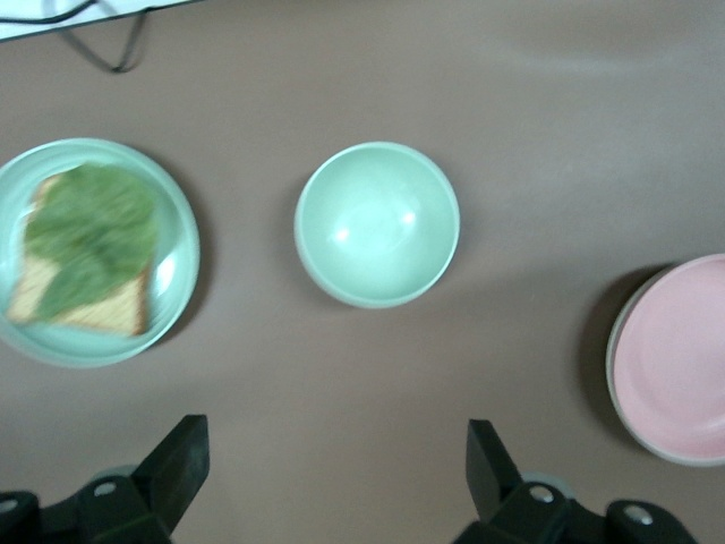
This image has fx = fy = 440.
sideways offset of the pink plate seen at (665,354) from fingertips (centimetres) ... right 30
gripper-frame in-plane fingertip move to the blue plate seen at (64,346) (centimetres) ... left 27 / down 2
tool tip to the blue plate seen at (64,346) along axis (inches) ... 9
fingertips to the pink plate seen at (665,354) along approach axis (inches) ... 10
